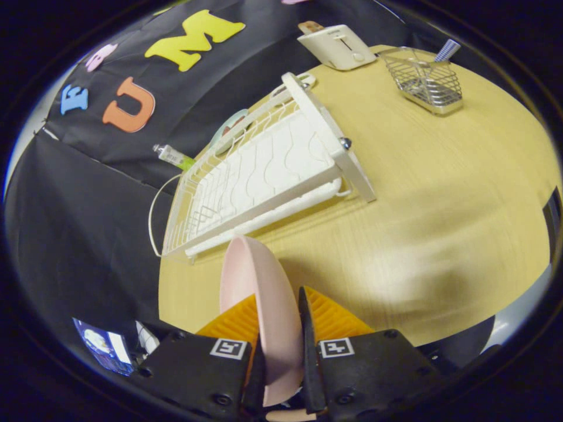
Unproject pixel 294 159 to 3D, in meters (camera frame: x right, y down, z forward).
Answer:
(0.019, -0.092, 0.282)

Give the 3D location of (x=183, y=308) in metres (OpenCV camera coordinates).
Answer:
(-0.246, 0.276, 0.362)

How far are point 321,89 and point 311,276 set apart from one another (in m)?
0.466

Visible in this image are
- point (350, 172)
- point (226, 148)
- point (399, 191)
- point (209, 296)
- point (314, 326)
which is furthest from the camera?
point (226, 148)

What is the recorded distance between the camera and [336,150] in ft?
0.358

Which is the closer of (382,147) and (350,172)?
(350,172)

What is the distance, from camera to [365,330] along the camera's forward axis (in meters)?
0.072

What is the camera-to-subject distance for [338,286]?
0.161 m

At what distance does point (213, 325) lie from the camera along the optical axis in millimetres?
81

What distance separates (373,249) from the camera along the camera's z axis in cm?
15.4

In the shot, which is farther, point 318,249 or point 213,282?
point 213,282

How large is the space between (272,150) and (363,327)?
330 millimetres

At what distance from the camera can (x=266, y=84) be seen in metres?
0.578

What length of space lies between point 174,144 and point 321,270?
0.912 meters

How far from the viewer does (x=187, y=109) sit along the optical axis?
2.041 feet

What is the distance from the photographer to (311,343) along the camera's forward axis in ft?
0.217

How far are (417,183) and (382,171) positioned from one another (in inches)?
1.74

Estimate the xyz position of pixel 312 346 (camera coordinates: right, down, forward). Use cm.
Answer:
(1.4, 7.1, 6.3)

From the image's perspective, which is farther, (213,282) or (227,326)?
(213,282)

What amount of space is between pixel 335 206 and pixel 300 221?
2.02 inches

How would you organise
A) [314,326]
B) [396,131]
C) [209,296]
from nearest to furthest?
[314,326] < [396,131] < [209,296]

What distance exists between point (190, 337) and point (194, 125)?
2.910 feet

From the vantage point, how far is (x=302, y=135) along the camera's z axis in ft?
0.965
